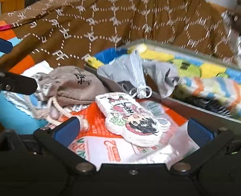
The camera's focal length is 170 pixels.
| estimated depth of the tray at (213, 110) | 24.8 cm |
| depth reading for the spot at pixel (211, 134) | 9.1 cm |
| the spot at pixel (140, 18) z distance from camera | 54.2 cm |
| nearer to lens (the spot at pixel (152, 41) / the spot at pixel (165, 76)) | the spot at pixel (165, 76) |
